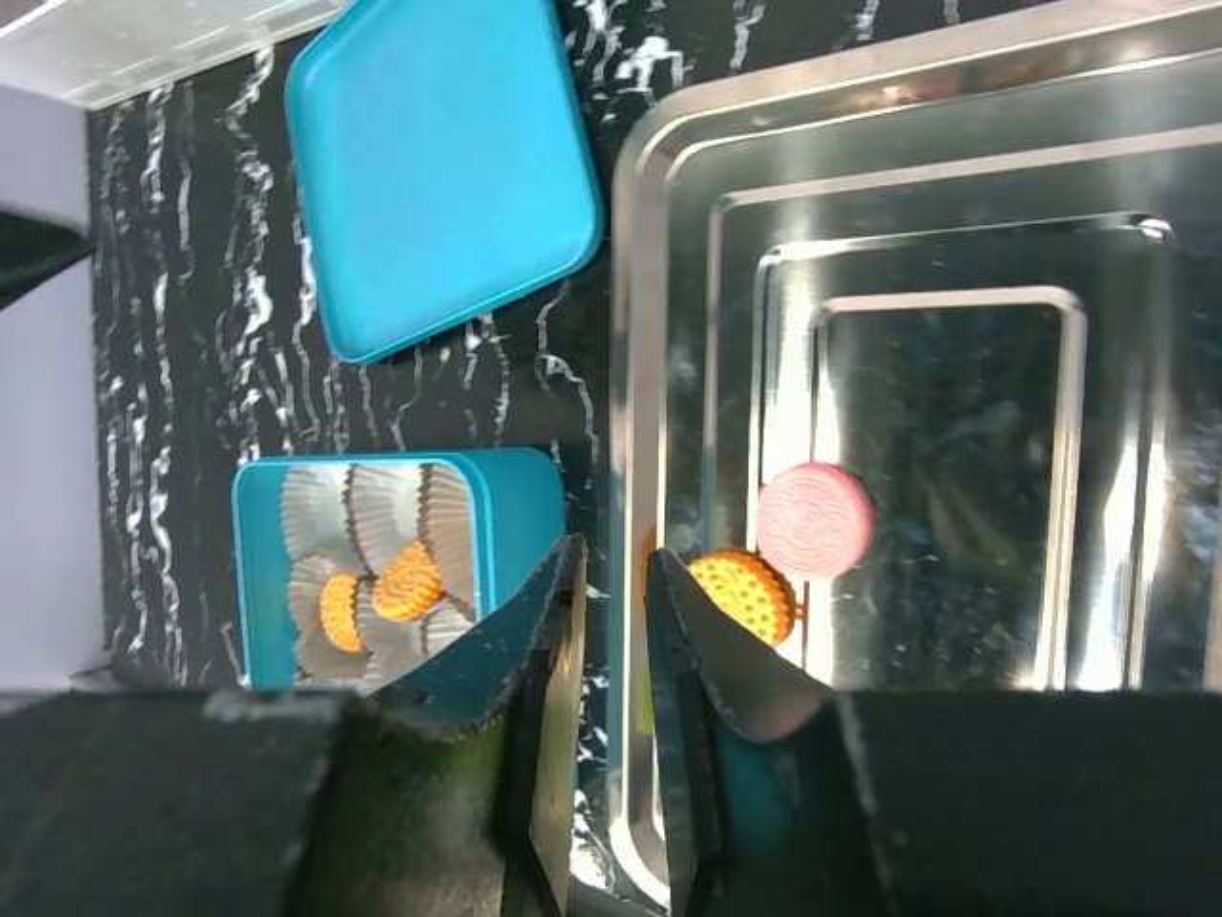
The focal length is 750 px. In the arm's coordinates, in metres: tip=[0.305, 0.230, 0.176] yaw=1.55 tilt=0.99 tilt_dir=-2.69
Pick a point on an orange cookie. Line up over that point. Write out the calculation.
Orange cookie: pixel (749, 591)
Going straight down, the gripper lands at: (848, 506)
Offset right in the image ≈ -0.038 m
Offset up in the image ≈ -0.035 m
Image right, in the arm's axes = (cos(yaw), sin(yaw)) = (cos(1.55), sin(1.55)) = (0.021, 1.000)
Image up, in the arm's axes = (-sin(yaw), cos(yaw)) = (-1.000, 0.021)
Move = offset right · image right + offset up · image up = -0.038 · (0.021, 1.000) + (-0.035) · (-1.000, 0.021) = (0.034, -0.039) m
Target = tip + move = (0.305, 0.230) + (0.034, -0.039) = (0.339, 0.191) m
Length of the move = √(0.034² + (-0.039)²) = 0.052 m
Lined up before the move (within 0.02 m)? 0.052 ≥ 0.02, so no
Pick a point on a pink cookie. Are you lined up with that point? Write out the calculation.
Pink cookie: pixel (816, 524)
Going straight down, the gripper lands at: (848, 506)
Offset right in the image ≈ -0.012 m
Offset up in the image ≈ -0.007 m
Image right, in the arm's axes = (cos(yaw), sin(yaw)) = (cos(1.55), sin(1.55)) = (0.021, 1.000)
Image up, in the arm's axes = (-sin(yaw), cos(yaw)) = (-1.000, 0.021)
Move = offset right · image right + offset up · image up = -0.012 · (0.021, 1.000) + (-0.007) · (-1.000, 0.021) = (0.007, -0.012) m
Target = tip + move = (0.305, 0.230) + (0.007, -0.012) = (0.312, 0.218) m
Length of the move = √(0.007² + (-0.012)²) = 0.014 m
Lined up (within 0.02 m)? 0.014 < 0.02, so yes
